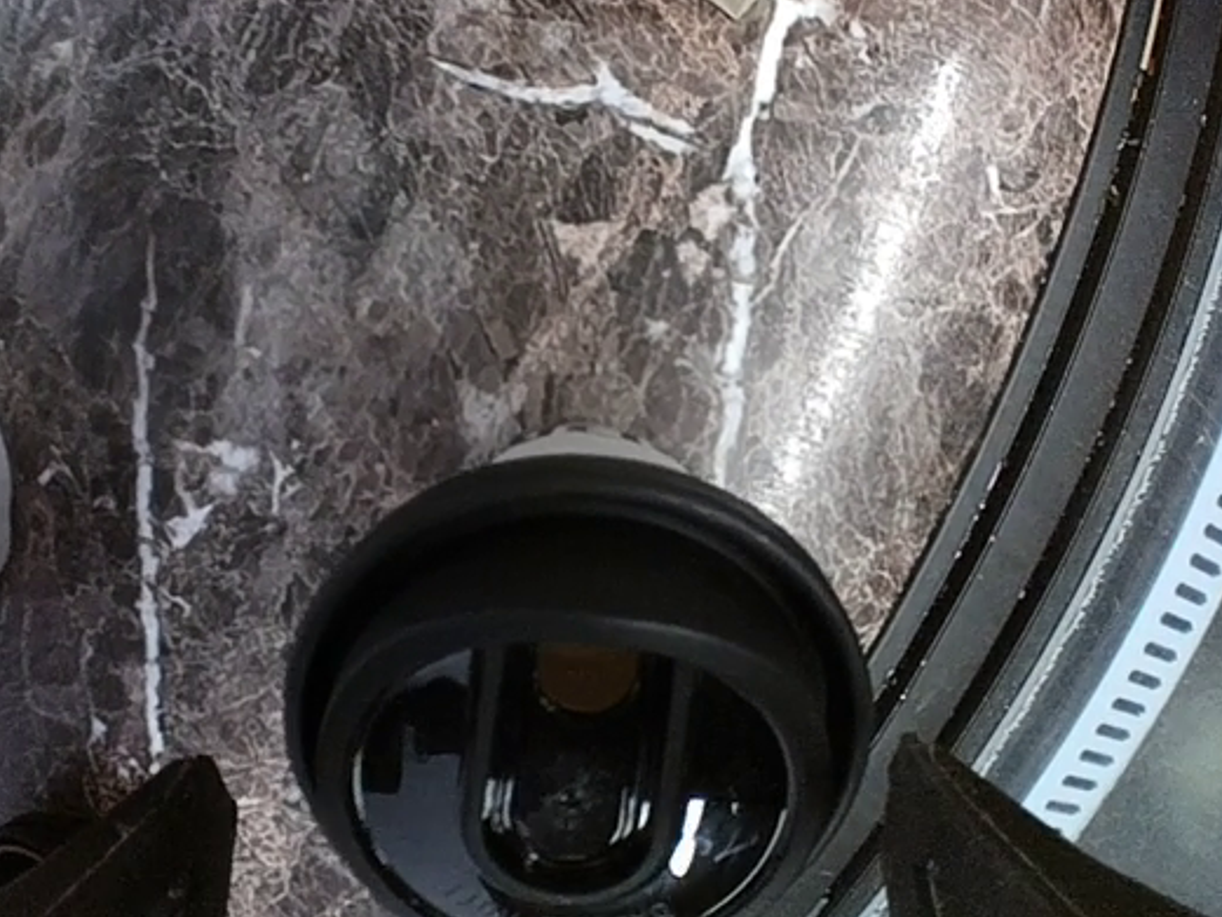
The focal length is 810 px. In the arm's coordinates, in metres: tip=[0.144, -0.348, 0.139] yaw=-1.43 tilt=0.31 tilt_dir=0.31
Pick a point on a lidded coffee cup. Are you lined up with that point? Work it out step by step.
Lidded coffee cup: at (582, 721)
Spot straight below the gripper: (560, 779)
Error right in the image ≈ 0.003 m
Error up in the image ≈ 0.009 m
Image right, in the arm's axes = (cos(yaw), sin(yaw)) = (cos(-1.43), sin(-1.43)) = (0.140, -0.990)
Image up, in the arm's axes = (-sin(yaw), cos(yaw)) = (0.990, 0.140)
Move = error right × image right + error up × image up = 0.003 × (0.140, -0.990) + 0.009 × (0.990, 0.140) = (0.009, -0.002) m
Goal = tip + move = (0.144, -0.348) + (0.009, -0.002) = (0.153, -0.350) m
Distance to move = √(0.009² + (-0.002)²) = 0.009 m
Lined up (within 0.02 m)? 0.009 < 0.02, so yes
